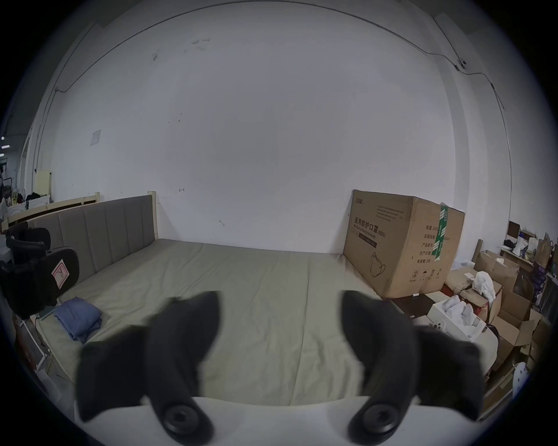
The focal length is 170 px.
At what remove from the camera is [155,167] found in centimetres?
102.9

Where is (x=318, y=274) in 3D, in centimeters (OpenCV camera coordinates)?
(22.0, 28.2, 86.1)

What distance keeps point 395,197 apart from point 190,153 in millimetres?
1313

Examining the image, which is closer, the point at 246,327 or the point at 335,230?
the point at 246,327

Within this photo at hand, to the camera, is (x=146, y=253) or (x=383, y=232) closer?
(x=383, y=232)

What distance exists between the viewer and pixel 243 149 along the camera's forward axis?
1041mm

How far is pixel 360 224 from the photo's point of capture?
99.1 centimetres

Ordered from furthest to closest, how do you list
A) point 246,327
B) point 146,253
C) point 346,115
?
point 346,115
point 146,253
point 246,327

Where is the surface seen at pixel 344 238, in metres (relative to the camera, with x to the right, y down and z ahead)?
(0.506, 0.119, 1.203)

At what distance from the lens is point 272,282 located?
0.754 metres

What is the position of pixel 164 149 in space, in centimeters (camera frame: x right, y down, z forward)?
(-89.6, -57.8, 100.2)

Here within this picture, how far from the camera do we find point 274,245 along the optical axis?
3.912ft

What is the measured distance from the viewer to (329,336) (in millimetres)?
440

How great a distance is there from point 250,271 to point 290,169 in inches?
27.65

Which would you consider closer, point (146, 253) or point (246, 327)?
point (246, 327)

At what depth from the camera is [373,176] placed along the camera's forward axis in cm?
108.1

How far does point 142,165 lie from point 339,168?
157.8 cm

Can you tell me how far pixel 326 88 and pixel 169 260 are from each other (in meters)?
1.571

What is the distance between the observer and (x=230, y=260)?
94.3 cm

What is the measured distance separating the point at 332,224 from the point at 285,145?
65.7cm

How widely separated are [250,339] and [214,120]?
1.284 metres

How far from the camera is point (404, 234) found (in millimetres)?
578

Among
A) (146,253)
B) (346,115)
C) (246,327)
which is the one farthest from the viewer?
(346,115)
